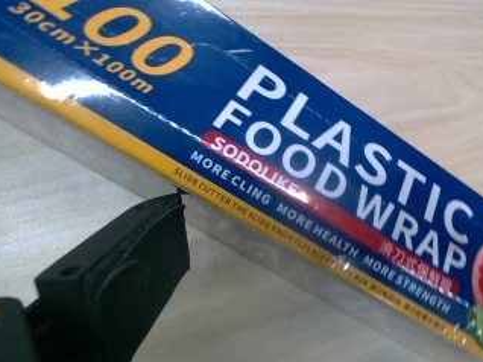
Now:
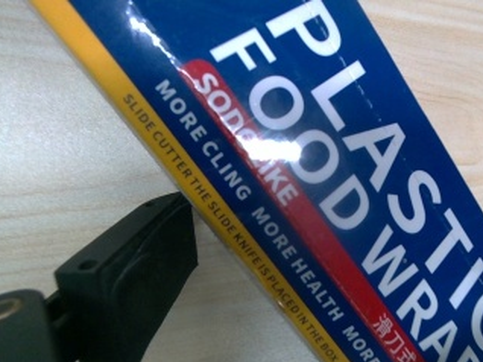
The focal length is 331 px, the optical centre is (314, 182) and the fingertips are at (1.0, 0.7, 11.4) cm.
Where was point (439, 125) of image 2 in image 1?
[421, 81]
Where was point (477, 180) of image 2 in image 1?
[460, 116]
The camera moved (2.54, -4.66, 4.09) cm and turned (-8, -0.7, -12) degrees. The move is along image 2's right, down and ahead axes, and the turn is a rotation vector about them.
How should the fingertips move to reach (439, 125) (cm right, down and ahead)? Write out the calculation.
In image 1: (421, 81)
Lens distortion: small
With the camera's turn undone = (421, 81) rotated by (8, 0.7, 12) degrees = (456, 55)
Disparity in y = 55 - 125 = -70 px
Pixels from centre = 55 - 182 = -127 px
Depth = (focal length * move down - pixels from centre * move ahead) / disparity = (331 * (-4.66) - (-127) * 4.09) / (-70) = (-1542.46 - (-519.43)) / (-70) = -1023.03 / (-70) = 14.6 cm
Right of the camera = (x - centre x) * depth / focal length = (439 - 314) * 14.6 / 331 = 5.5 cm
Down from the camera = (y - centre y) * depth / focal length = (125 - 182) * 14.6 / 331 = -2.5 cm
From the fingertips = (right, down, depth) - fingertips = (5.5, -2.5, 14.6) - (1.0, 0.7, 11.4) = (4.5, -3.2, 3.2) cm
Between the fingers? no
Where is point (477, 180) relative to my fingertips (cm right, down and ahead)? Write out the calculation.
In image 1: (460, 116)
Lens distortion: small
With the camera's turn undone = (460, 116) rotated by (8, 0.7, 12) degrees = (485, 100)
Disparity in y = 100 - 180 = -80 px
Pixels from centre = 100 - 182 = -82 px
Depth = (focal length * move down - pixels from centre * move ahead) / disparity = (331 * (-4.66) - (-82) * 4.09) / (-80) = (-1542.46 - (-335.38)) / (-80) = -1207.08 / (-80) = 15.1 cm
Right of the camera = (x - centre x) * depth / focal length = (477 - 314) * 15.1 / 331 = 7.4 cm
Down from the camera = (y - centre y) * depth / focal length = (180 - 182) * 15.1 / 331 = -0.1 cm
From the fingertips = (right, down, depth) - fingertips = (7.4, -0.1, 15.1) - (1.0, 0.7, 11.4) = (6.4, -0.8, 3.7) cm
Between the fingers? no
